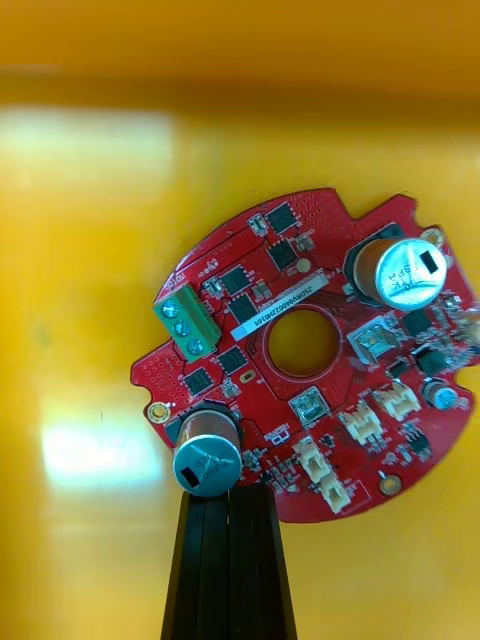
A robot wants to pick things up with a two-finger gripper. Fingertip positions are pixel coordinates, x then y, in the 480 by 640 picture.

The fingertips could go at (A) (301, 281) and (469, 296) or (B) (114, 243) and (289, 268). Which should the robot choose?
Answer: A

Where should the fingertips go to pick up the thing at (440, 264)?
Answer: [[361, 340], [417, 191]]

